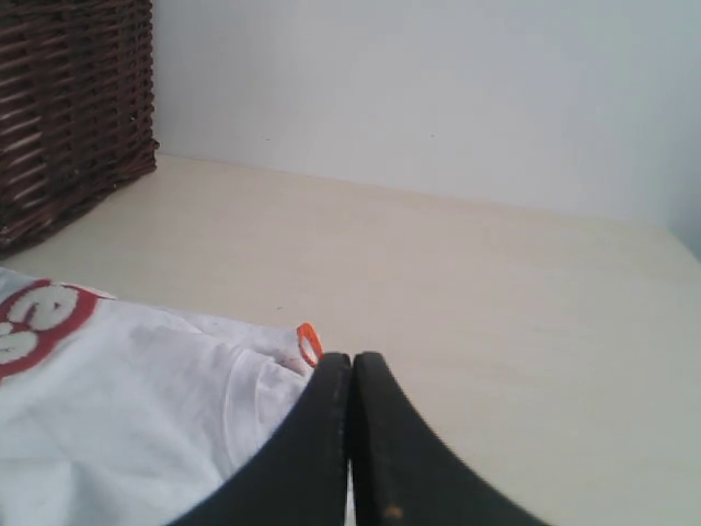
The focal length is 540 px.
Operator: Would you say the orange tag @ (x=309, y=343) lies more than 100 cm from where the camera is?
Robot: nope
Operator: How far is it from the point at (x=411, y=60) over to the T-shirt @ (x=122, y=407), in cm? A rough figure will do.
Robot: The segment joining the point at (x=411, y=60) and the T-shirt @ (x=122, y=407) has a length of 49 cm.
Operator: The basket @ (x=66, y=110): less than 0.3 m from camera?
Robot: nope
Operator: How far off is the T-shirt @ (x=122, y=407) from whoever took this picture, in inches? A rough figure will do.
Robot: The T-shirt @ (x=122, y=407) has a depth from the camera of 13 in.
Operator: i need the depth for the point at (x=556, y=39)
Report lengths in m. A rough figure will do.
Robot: The z-distance from the camera to the point at (x=556, y=39) is 0.62 m.
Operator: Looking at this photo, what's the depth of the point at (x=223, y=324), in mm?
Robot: In camera coordinates, the point at (x=223, y=324) has a depth of 431 mm.
